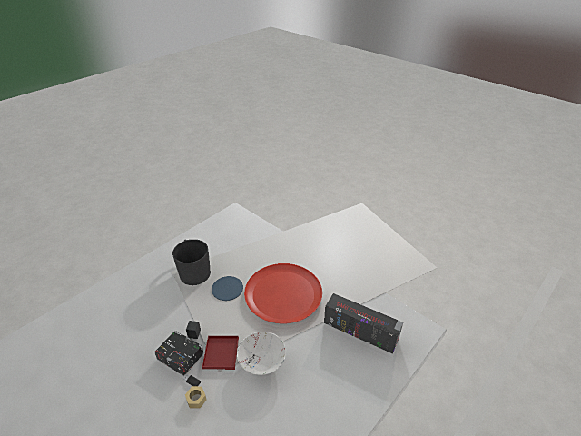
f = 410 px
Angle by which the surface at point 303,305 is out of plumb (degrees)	90°
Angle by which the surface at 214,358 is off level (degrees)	0°
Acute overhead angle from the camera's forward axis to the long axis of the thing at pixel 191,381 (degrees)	61°
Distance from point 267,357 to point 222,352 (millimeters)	108 mm
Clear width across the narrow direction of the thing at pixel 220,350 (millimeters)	71 mm
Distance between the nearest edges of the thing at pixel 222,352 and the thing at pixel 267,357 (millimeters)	21 mm
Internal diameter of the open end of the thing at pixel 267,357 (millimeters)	108 mm
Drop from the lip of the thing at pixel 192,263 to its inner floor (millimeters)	88 mm
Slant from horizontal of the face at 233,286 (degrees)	0°
